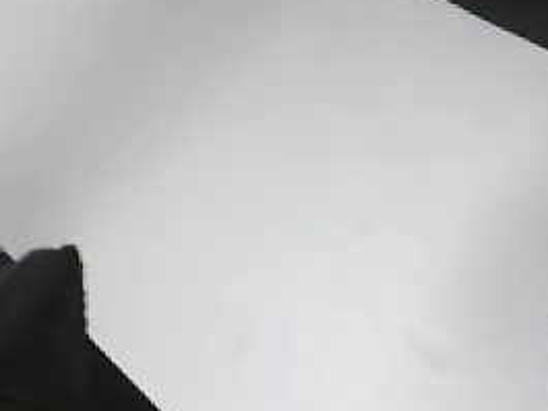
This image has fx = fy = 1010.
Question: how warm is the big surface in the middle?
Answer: i can't tell its temperature from a photo.

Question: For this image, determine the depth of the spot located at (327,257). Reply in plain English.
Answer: Looking through the camera, the spot located at (327,257) is about 15.8 in away.

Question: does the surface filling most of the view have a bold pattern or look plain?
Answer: plain, with soft shading

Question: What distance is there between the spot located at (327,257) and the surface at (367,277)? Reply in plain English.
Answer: From the spot located at (327,257) to the surface at (367,277) it is 0.7 in.

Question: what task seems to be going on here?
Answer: it's hard to say, since the view is just a blurry pale surface with some dark shapes at the edges.

